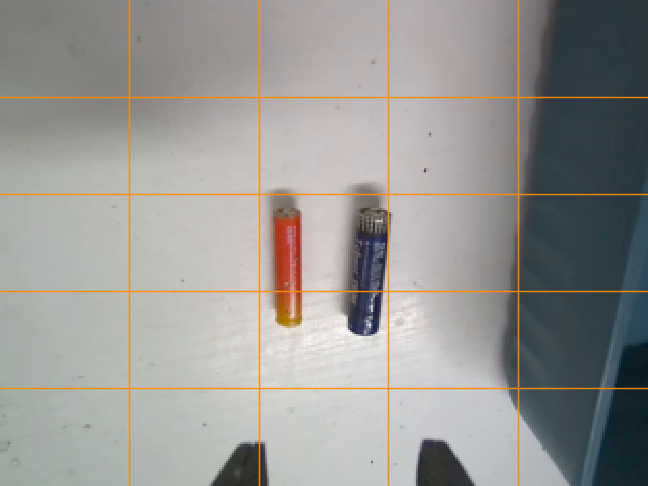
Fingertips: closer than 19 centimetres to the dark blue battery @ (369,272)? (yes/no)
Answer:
yes
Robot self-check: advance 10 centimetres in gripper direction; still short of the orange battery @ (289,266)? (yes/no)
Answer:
no
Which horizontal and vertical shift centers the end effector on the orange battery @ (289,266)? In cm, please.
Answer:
2.2 centimetres left, 0.3 centimetres up
